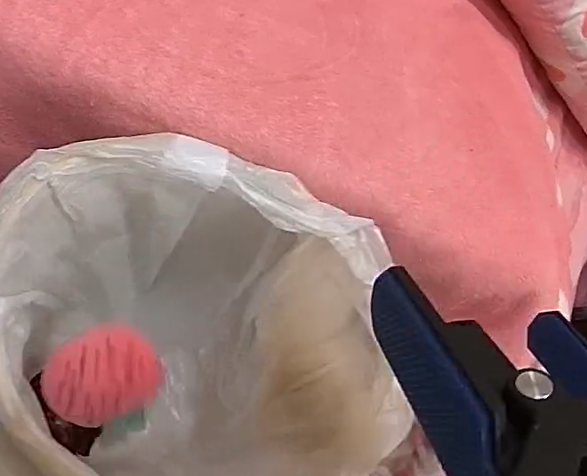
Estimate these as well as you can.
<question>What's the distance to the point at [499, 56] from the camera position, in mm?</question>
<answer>Close to 550 millimetres.</answer>
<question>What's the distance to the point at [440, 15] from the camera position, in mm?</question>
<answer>Close to 532 millimetres.</answer>
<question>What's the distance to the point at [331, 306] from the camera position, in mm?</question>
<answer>Close to 384 millimetres.</answer>
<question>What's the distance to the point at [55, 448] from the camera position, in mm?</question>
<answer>Close to 233 millimetres.</answer>
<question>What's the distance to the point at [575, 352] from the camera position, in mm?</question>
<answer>Close to 181 millimetres.</answer>
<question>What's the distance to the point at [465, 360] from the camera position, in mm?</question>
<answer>Close to 95 millimetres.</answer>
